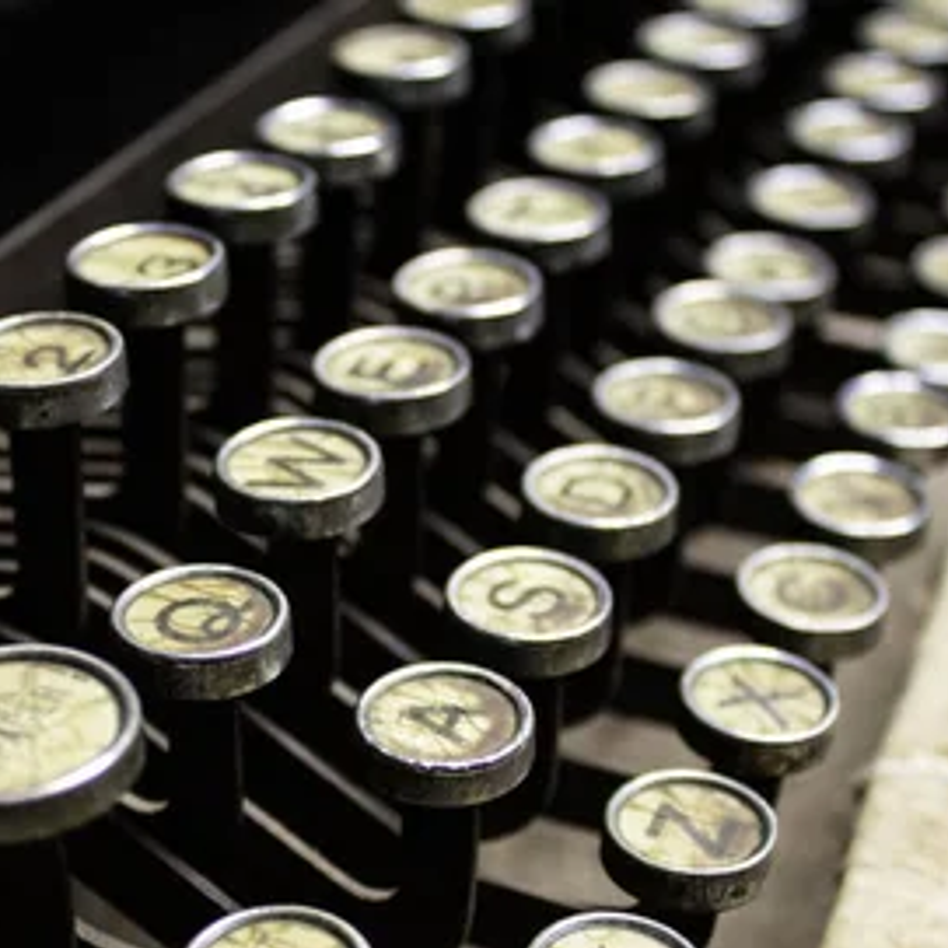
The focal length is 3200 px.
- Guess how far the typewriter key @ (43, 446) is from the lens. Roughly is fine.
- 10 inches
